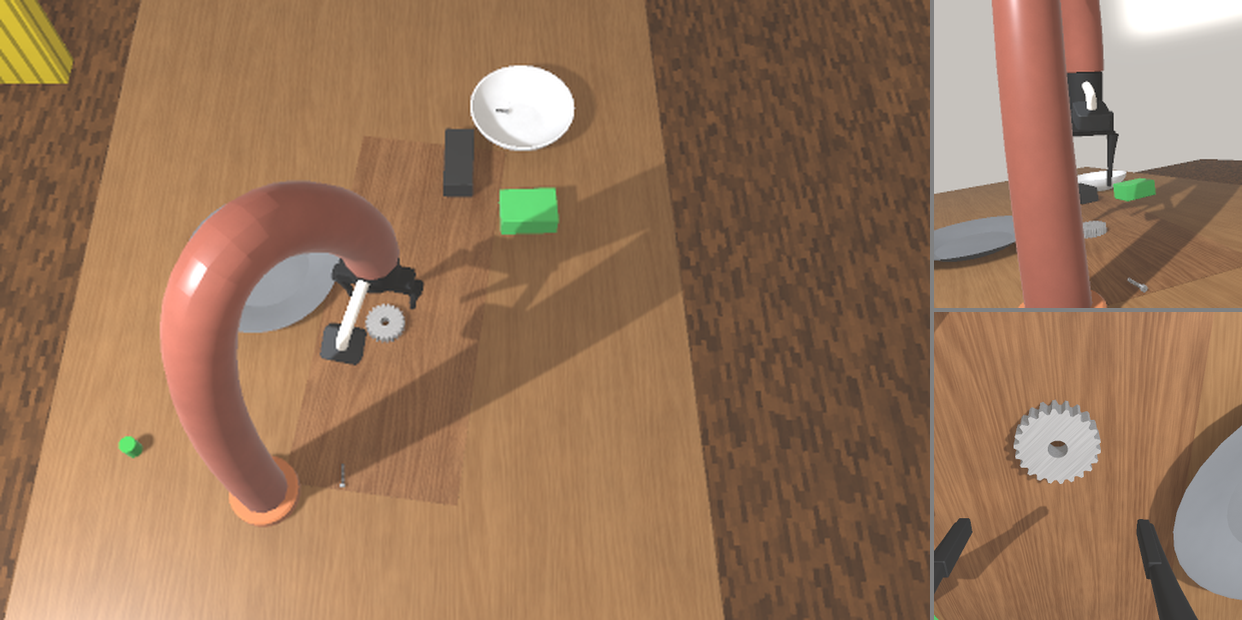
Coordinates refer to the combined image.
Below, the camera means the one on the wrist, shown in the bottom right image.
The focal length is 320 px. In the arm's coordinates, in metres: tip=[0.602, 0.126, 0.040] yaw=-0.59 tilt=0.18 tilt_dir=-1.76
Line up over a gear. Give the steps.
Gear: pixel (1057, 428)
Going straight down, the gripper lands at: (1055, 440)
Error right in the image ≈ 0.002 m
Error up in the image ≈ 0.016 m
Image right, in the arm's axes = (cos(yaw), sin(yaw)) = (cos(-0.59), sin(-0.59)) = (0.831, -0.556)
Image up, in the arm's axes = (-sin(yaw), cos(yaw)) = (0.556, 0.831)
Move = error right × image right + error up × image up = 0.002 × (0.831, -0.556) + 0.016 × (0.556, 0.831) = (0.011, 0.012) m
Target = tip + move = (0.602, 0.126) + (0.011, 0.012) = (0.613, 0.138) m
Length of the move = √(0.011² + 0.012²) = 0.016 m
Lined up before the move (within 0.02 m)? 0.016 < 0.02, so yes
